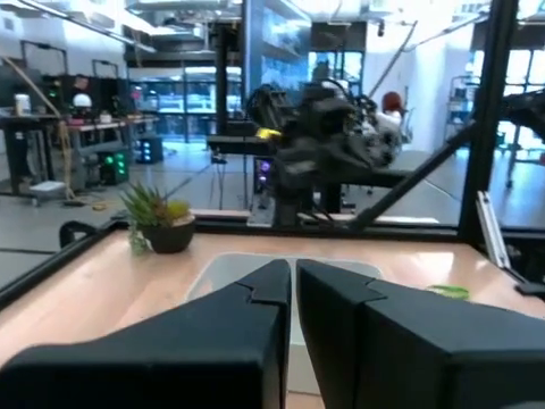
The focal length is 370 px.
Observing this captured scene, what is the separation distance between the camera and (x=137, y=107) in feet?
14.851

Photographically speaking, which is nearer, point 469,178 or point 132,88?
point 469,178

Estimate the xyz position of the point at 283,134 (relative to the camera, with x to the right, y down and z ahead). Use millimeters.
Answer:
(18, -123, 654)

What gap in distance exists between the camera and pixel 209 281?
416 mm

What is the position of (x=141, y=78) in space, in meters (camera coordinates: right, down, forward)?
(-1.622, -1.546, 4.458)

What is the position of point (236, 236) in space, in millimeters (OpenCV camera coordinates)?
(-73, 65, 737)

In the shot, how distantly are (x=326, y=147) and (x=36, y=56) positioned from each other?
15.418ft

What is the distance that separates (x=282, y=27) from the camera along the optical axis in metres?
1.433

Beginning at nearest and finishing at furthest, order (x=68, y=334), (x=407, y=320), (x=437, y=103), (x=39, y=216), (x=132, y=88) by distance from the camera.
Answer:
(x=407, y=320)
(x=68, y=334)
(x=39, y=216)
(x=437, y=103)
(x=132, y=88)

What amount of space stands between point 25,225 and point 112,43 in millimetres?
2630

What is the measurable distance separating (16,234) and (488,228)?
3266 mm

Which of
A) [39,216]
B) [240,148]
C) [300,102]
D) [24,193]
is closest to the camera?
[300,102]

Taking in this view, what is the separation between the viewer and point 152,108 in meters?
4.487

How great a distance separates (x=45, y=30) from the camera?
13.589 feet

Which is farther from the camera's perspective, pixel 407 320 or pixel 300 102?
pixel 300 102

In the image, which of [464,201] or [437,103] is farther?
[437,103]

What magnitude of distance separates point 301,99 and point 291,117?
0.206 feet

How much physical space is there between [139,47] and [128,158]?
136.1 cm

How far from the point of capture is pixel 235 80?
4.437 ft

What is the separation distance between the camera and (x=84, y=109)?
3946 millimetres

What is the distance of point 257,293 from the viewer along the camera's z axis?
0.077 metres

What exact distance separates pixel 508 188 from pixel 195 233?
408.5 cm

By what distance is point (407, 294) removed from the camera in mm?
75
